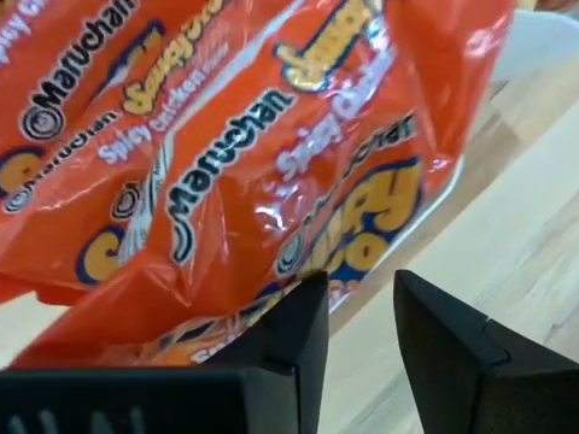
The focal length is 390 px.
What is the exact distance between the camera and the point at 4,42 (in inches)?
4.09

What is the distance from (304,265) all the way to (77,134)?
0.068 meters

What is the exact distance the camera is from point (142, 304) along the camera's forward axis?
81mm

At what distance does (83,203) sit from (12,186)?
3.1cm

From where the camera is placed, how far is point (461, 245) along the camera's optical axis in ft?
0.738

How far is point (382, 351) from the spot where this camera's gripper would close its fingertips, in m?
0.129

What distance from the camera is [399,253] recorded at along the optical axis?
0.220 metres

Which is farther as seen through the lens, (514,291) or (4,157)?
(514,291)

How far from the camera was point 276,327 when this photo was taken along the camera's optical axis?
0.237ft

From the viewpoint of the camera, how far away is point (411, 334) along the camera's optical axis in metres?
0.086

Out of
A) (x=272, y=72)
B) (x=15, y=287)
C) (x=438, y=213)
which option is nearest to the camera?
(x=272, y=72)

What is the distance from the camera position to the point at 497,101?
23.0 cm

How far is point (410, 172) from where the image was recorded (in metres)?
0.097

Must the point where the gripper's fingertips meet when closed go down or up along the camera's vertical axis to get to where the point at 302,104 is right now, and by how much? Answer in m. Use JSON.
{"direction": "up", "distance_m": 0.042}

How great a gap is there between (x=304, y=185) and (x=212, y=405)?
5.1cm

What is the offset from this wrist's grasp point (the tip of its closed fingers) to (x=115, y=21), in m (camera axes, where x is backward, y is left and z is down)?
(-0.002, 0.067, -0.073)

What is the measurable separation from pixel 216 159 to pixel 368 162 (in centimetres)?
3.7

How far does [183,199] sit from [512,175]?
0.220 metres

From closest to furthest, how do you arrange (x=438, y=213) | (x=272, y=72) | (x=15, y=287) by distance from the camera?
(x=272, y=72)
(x=15, y=287)
(x=438, y=213)

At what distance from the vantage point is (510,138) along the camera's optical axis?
0.230 meters

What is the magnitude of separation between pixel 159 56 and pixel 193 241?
59mm

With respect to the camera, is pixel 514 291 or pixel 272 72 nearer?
pixel 272 72

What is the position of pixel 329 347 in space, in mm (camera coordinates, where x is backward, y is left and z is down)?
(-215, -23, 73)

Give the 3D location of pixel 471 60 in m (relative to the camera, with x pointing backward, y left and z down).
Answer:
(-0.093, -0.045, -0.039)

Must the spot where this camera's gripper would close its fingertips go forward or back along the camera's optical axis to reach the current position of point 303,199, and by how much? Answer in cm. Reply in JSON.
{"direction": "back", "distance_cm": 2.7}

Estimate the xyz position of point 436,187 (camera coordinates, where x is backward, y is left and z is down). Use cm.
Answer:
(-10.6, -4.1, -0.8)

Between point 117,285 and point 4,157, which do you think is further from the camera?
point 4,157
